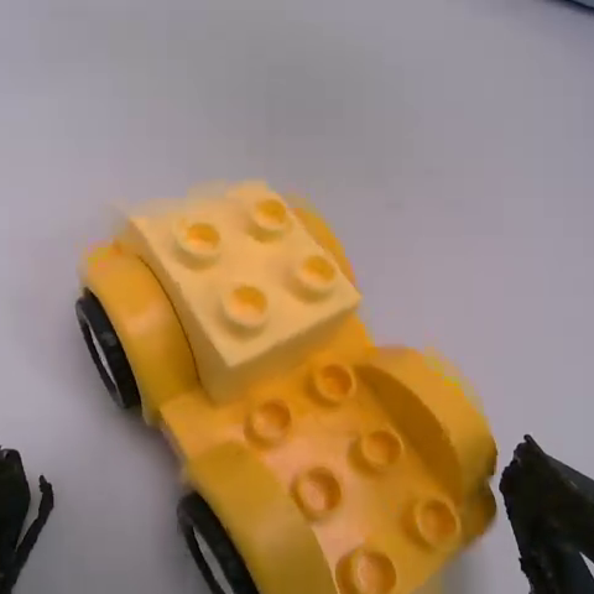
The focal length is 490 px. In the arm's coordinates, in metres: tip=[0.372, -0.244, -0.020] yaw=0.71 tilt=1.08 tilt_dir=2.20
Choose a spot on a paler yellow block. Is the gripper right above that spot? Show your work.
Paler yellow block: pixel (240, 291)
Spot straight below the gripper: (259, 477)
Offset right in the picture ≈ -0.006 m
Offset up in the picture ≈ 0.028 m
Picture right, in the arm's axes = (cos(yaw), sin(yaw)) = (cos(0.71), sin(0.71)) = (0.758, 0.652)
Picture up, in the arm's axes = (-sin(yaw), cos(yaw)) = (-0.652, 0.758)
Move = offset right × picture right + offset up × picture up = -0.006 × (0.758, 0.652) + 0.028 × (-0.652, 0.758) = (-0.023, 0.017) m
Target = tip + move = (0.372, -0.244) + (-0.023, 0.017) = (0.349, -0.227) m
Distance to move = √((-0.023)² + 0.017²) = 0.029 m
Lined up (within 0.02 m)? 0.029 ≥ 0.02, so no
